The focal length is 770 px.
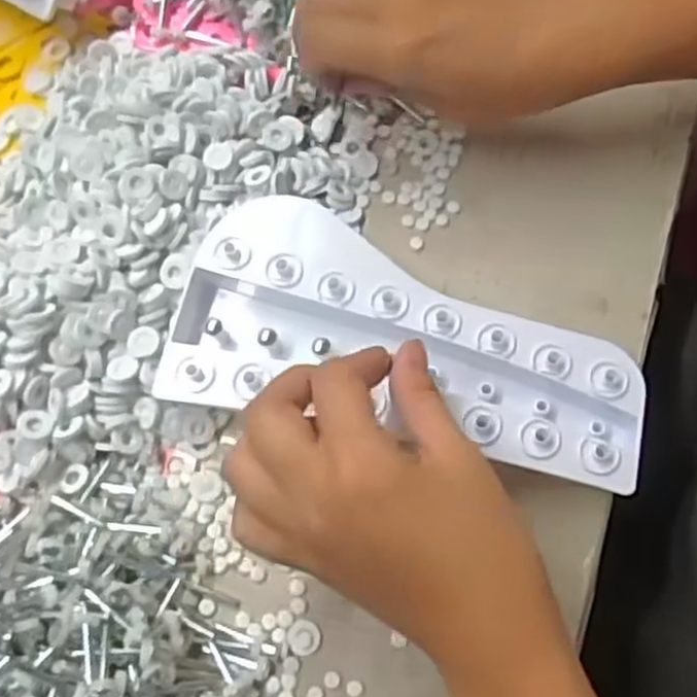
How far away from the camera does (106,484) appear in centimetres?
38.9

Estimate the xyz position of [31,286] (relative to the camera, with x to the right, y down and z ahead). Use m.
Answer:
(-0.152, -0.030, 0.382)

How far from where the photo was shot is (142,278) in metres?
0.40

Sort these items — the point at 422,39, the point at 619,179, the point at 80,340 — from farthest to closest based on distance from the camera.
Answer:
the point at 619,179
the point at 80,340
the point at 422,39

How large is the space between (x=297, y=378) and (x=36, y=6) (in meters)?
0.27

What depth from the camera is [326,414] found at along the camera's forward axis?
286 millimetres

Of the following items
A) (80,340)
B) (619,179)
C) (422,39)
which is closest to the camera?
(422,39)

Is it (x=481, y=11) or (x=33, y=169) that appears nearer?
(x=481, y=11)

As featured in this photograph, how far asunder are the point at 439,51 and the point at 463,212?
9.9cm

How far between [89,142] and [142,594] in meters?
0.23

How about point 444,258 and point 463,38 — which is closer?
point 463,38

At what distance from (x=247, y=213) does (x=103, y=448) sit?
0.14 m

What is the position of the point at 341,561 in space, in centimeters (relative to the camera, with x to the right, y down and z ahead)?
(-0.2, 8.1, 29.2)

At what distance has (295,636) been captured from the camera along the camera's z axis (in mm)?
365

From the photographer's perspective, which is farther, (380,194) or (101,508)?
(380,194)

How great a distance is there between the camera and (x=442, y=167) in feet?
1.42

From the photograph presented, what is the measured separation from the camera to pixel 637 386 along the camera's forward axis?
0.35 metres

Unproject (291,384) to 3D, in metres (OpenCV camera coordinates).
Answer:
(-0.022, 0.014, 0.312)

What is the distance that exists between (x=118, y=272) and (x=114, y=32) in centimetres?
16.7

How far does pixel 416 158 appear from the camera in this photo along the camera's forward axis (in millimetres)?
437

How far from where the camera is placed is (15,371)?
0.37m

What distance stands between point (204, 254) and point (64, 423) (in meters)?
0.11

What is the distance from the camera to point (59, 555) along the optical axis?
1.152 ft
